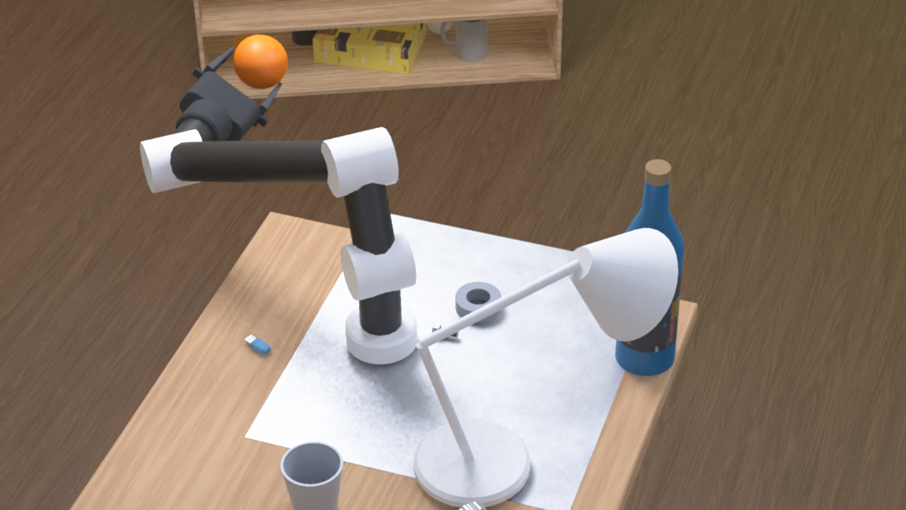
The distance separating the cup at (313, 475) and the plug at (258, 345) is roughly 0.9 ft.
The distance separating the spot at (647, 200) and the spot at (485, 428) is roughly 1.1 ft.
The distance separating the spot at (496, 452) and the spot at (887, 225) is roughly 6.1 ft.
